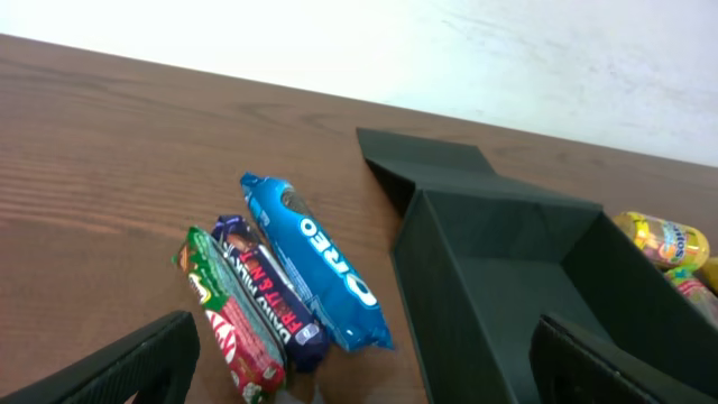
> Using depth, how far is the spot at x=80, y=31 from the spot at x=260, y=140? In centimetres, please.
31.9cm
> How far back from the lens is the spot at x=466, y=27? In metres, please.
0.576m
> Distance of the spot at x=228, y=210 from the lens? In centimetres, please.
33.9cm
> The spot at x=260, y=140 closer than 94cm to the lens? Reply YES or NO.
YES
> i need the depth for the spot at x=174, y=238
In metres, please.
0.298m
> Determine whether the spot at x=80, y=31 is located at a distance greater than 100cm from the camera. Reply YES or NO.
NO
